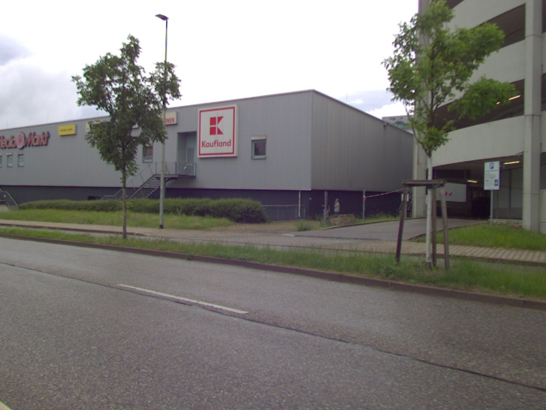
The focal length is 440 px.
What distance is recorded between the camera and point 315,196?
32.7m

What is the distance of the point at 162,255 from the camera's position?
1189 cm

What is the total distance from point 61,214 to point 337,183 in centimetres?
2082

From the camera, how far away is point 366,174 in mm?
41042

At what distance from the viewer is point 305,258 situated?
9947mm

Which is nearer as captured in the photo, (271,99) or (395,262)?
(395,262)

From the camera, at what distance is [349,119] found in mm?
37372

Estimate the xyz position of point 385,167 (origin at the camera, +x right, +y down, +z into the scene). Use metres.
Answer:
(11.35, -3.71, 45.96)

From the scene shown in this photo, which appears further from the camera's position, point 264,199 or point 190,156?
point 190,156

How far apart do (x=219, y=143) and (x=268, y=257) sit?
26.1m

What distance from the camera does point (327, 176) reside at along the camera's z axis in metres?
33.9

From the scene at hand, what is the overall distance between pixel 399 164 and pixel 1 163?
160 ft

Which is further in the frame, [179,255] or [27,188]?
[27,188]

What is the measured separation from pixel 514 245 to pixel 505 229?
2.78m

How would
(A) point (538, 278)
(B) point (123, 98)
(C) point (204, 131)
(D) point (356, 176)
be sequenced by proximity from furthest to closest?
(D) point (356, 176)
(C) point (204, 131)
(B) point (123, 98)
(A) point (538, 278)

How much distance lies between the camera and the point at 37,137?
4980cm

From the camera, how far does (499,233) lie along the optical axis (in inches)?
597

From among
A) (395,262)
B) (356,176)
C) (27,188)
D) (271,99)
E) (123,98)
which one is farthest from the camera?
(27,188)

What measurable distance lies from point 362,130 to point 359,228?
70.8ft

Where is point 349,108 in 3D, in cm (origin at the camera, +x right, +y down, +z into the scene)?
(629, -785, 3731)

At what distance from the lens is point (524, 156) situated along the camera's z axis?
19.3 meters

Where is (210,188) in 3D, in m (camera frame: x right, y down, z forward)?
(-5.21, -1.29, 36.32)

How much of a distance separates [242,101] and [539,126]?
21663 millimetres
